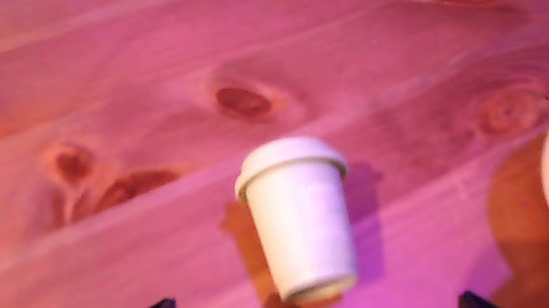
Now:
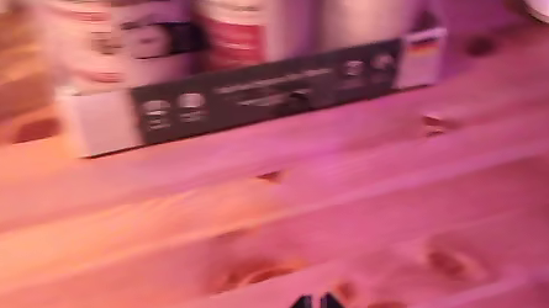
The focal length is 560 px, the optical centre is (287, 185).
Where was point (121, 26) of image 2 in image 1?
out of view
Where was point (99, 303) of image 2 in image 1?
out of view
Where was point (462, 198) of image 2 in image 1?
[271, 6]
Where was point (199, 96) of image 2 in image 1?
out of view
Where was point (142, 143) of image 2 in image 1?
out of view
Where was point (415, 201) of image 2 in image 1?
[200, 15]
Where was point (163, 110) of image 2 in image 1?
out of view
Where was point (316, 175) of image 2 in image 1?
out of view
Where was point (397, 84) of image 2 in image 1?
out of view
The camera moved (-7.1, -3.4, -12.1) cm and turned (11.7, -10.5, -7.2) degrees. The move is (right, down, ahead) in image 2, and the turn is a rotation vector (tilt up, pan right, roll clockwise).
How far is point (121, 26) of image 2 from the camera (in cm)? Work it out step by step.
Match in image 1: out of view, so can't triangulate
Estimated depth ≈ 34.0 cm
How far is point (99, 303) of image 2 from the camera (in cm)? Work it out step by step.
Match in image 1: out of view, so can't triangulate
Estimated depth ≈ 31.4 cm
